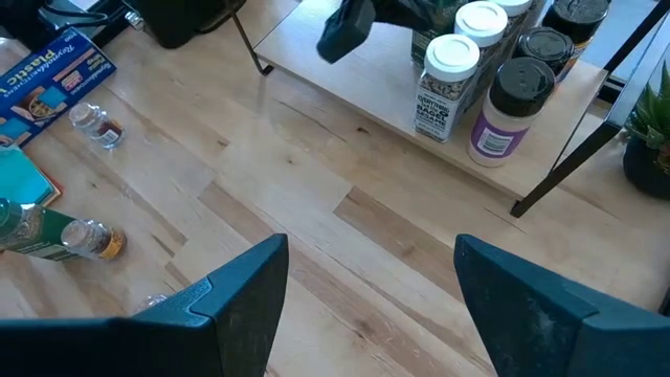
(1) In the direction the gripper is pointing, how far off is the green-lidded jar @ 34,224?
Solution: 0.227 m
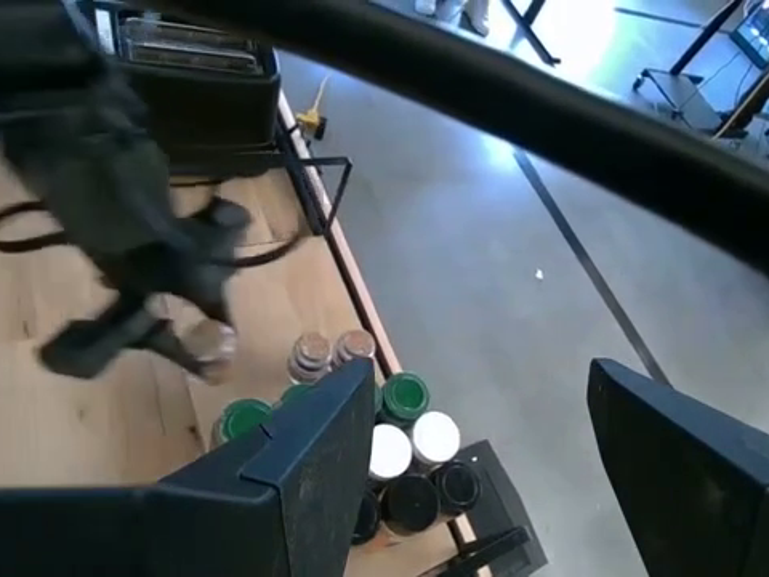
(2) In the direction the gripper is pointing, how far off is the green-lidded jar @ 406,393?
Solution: 0.313 m
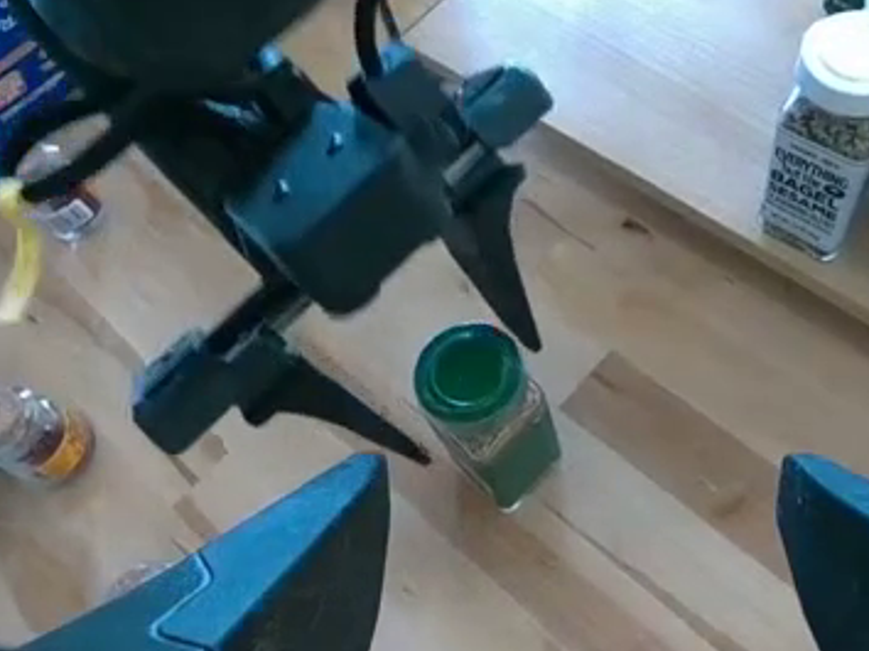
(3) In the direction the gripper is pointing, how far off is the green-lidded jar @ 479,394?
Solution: 0.190 m
